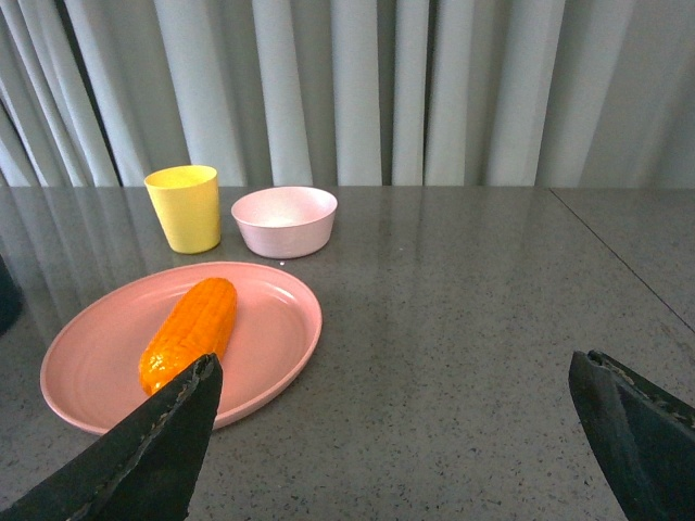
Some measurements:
(1) What are the components, in inches, of the vector that starts at the fingertips and ends at the yellow cup? Use camera axes x right, y up, z backward.
Solution: (-7.0, 3.8, -13.8)
(2) From the gripper's fingertips, what is the position of the corn, in inches? Axes: x right, y up, z backward.
Solution: (-4.4, -0.9, -7.8)
